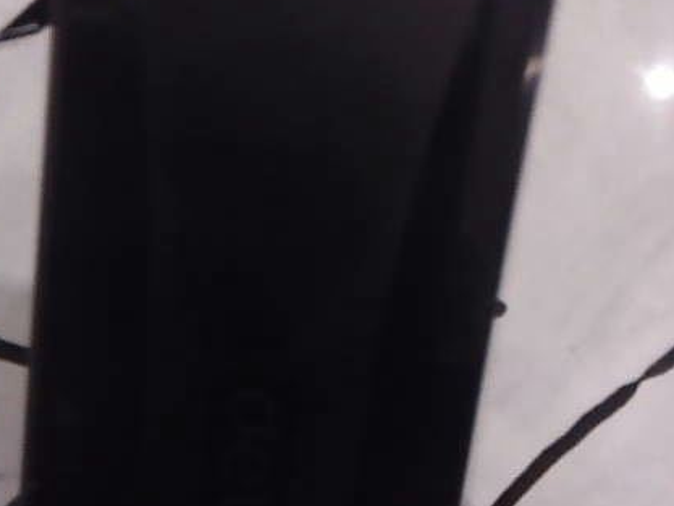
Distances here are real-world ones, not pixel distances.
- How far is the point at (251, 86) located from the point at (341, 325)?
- 2.7 centimeters
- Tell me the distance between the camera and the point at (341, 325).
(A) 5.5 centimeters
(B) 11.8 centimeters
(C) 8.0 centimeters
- (C)
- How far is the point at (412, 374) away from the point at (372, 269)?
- 1.3 centimeters
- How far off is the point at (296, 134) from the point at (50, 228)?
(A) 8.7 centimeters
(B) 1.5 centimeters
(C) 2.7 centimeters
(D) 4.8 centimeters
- (C)
